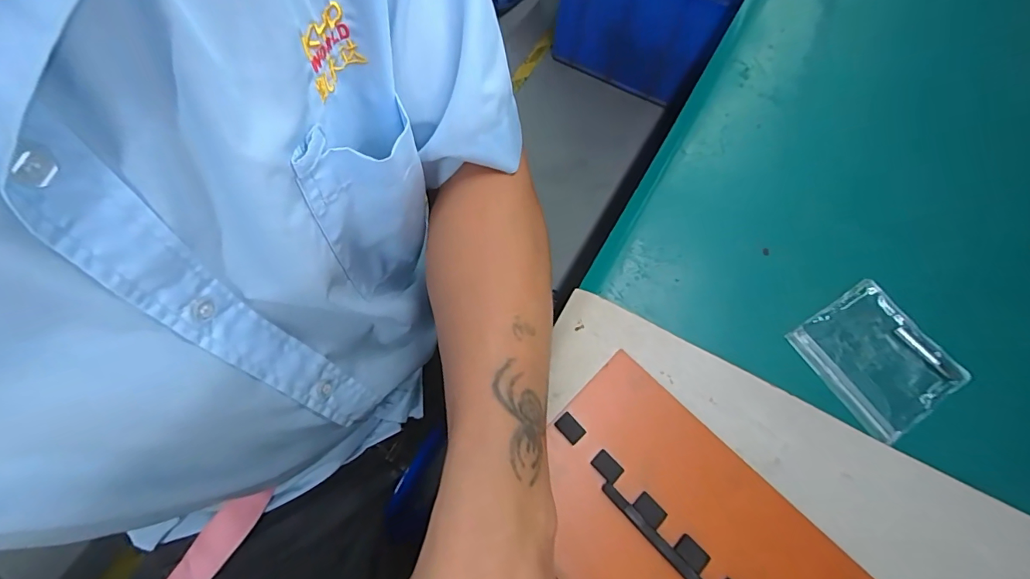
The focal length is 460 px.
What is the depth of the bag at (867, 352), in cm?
27.2
